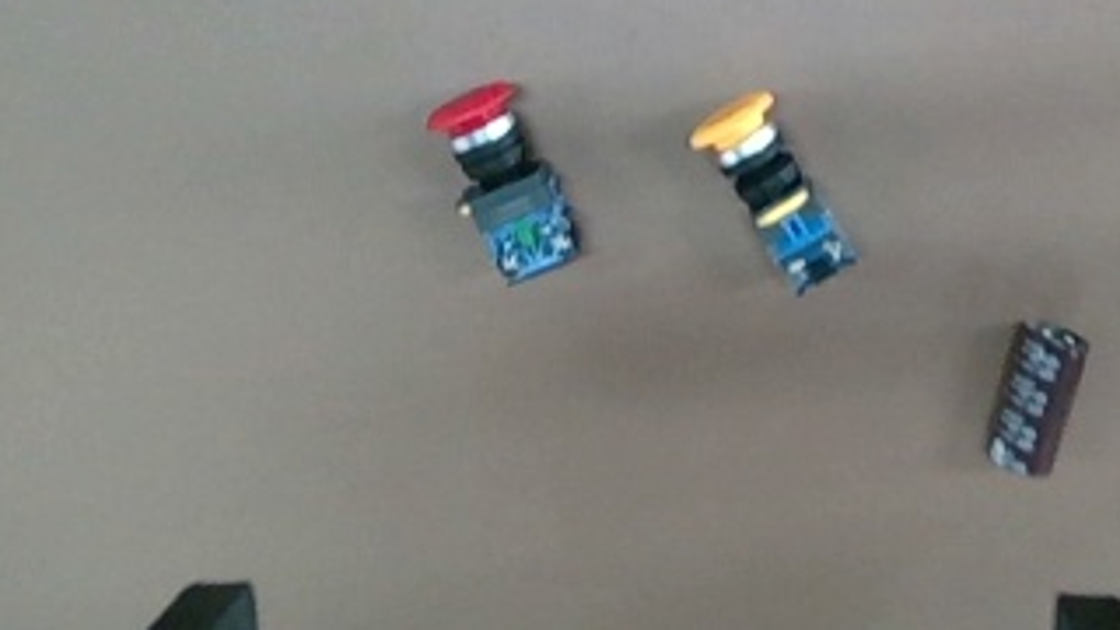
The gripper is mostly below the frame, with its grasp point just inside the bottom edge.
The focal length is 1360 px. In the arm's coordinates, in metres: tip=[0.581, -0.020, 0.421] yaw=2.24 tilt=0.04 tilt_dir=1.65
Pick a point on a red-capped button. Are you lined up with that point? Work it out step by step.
Red-capped button: at (463, 113)
Where the gripper would land: (690, 148)
Offset right in the picture ≈ -0.092 m
Offset up in the picture ≈ 0.016 m
Picture right, in the arm's axes = (cos(yaw), sin(yaw)) = (cos(2.24), sin(2.24)) = (-0.620, 0.784)
Picture up, in the arm's axes = (-sin(yaw), cos(yaw)) = (-0.784, -0.620)
Move = offset right × picture right + offset up × picture up = -0.092 × (-0.620, 0.784) + 0.016 × (-0.784, -0.620) = (0.044, -0.082) m
Target = tip + move = (0.581, -0.020) + (0.044, -0.082) = (0.625, -0.102) m
Distance to move = √(0.044² + (-0.082)²) = 0.093 m
Lined up (within 0.02 m)? 0.093 ≥ 0.02, so no
